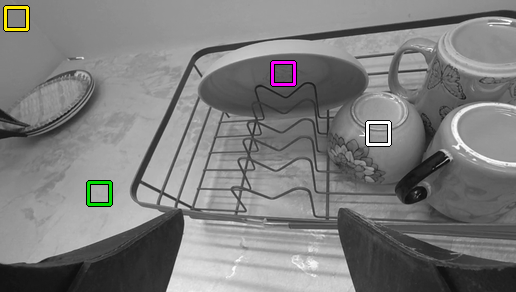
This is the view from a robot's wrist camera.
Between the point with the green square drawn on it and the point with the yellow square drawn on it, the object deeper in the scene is the point with the yellow square drawn on it.
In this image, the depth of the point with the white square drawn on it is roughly 0.27m.
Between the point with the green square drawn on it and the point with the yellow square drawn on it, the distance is 0.60m.
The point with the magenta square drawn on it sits 0.32m from the camera.
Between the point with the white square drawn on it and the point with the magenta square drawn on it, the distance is 0.13m.
